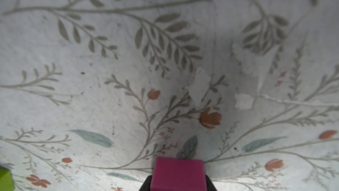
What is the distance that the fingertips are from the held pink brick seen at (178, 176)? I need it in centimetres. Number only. 2.2
